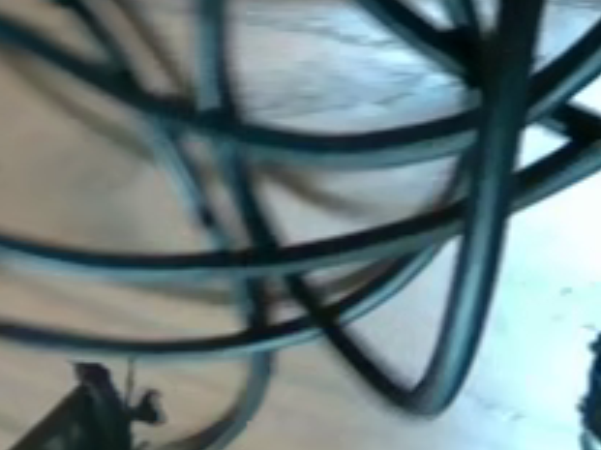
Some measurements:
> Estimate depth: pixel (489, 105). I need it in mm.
124 millimeters
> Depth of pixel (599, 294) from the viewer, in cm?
15.2 centimeters
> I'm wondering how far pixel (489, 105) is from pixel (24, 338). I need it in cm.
15.2 centimeters
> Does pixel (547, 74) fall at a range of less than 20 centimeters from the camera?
yep
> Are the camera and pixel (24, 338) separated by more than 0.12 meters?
yep
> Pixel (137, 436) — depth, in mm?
246 millimeters
